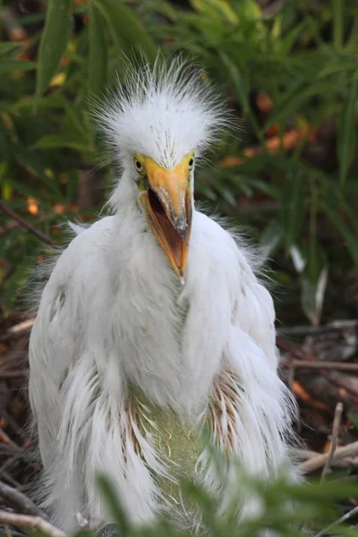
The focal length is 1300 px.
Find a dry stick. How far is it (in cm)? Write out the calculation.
Location: (333, 439)
Opposite edges: (321, 481), (341, 403)
Apparent span = √((341 − 321)² + (481 − 403)²) = 81 px
Real span ≈ 6.9 cm
Depth = focal length × real span / apparent span = 1300 × 6.9 / 81 = 110.7 cm
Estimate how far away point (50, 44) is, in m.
1.130
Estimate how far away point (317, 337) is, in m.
1.419
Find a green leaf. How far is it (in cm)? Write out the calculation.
Location: (314, 282)
Opposite edges: (312, 324), (315, 238)
Apparent span = √((315 − 312)² + (324 − 238)²) = 86 px
Real span ≈ 9.2 cm
Depth = focal length × real span / apparent span = 1300 × 9.2 / 86 = 139.1 cm
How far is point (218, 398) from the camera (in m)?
1.037
